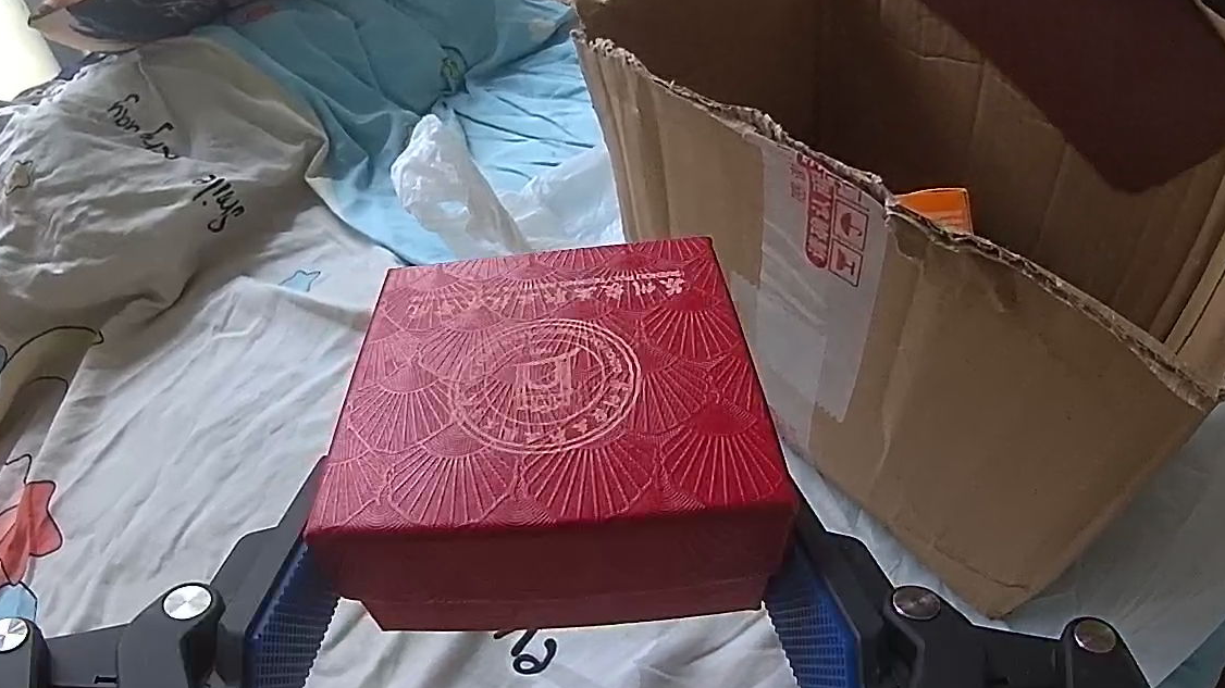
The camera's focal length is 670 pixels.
Which one is farther, camera-wise: the cardboard box near x=995, y=385 or the red box near x=554, y=438?
It would be the cardboard box.
Planning a pinch grasp: is the red box near x=554, y=438 narrower than the 4 inches finger gap?
yes
